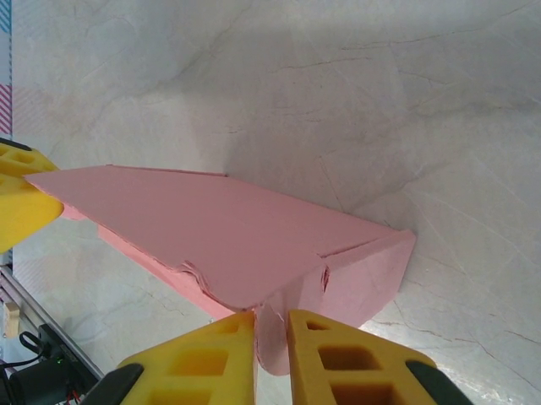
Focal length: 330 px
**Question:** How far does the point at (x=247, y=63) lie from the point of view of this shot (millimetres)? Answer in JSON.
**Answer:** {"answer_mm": 250}

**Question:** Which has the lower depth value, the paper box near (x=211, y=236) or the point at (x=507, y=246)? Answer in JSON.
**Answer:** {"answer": "paper box near (x=211, y=236)"}

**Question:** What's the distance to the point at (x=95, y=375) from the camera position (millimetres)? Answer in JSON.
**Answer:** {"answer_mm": 445}

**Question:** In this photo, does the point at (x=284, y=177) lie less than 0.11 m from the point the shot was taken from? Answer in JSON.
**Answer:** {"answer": false}

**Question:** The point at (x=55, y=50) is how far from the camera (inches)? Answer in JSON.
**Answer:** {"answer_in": 17.4}

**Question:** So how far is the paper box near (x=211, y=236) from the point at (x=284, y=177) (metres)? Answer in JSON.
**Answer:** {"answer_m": 0.124}

